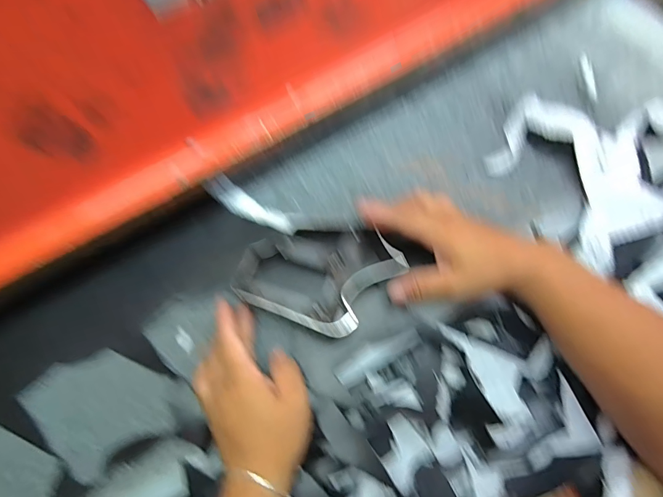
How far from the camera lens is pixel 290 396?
28.5 cm

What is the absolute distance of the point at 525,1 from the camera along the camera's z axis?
17.71 inches

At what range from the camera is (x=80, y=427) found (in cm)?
31.4

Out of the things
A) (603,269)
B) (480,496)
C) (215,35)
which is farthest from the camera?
(603,269)

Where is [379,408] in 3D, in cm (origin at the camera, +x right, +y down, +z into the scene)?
(4.4, 15.0, 34.0)

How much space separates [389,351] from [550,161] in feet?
0.93

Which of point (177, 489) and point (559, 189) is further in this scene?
point (559, 189)

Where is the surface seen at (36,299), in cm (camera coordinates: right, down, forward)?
(-27.1, 4.7, 33.1)

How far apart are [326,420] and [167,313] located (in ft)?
0.60

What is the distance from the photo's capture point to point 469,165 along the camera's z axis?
43.5cm

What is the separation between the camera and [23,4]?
0.21 m

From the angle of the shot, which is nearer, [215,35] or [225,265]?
[215,35]

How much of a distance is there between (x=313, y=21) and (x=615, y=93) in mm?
391

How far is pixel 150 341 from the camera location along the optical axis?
1.130ft

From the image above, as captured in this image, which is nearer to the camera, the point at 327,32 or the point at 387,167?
the point at 327,32

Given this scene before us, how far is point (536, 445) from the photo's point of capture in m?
0.32

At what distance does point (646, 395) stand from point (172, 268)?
41.8 centimetres

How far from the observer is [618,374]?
292mm

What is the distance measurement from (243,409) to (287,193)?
23.4 cm

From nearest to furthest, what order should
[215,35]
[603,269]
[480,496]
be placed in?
[215,35] → [480,496] → [603,269]

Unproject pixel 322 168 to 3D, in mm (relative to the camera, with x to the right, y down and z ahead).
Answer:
(-11, -90, 435)

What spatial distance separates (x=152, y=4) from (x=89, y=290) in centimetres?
24.6

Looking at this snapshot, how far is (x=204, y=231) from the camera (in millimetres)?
396
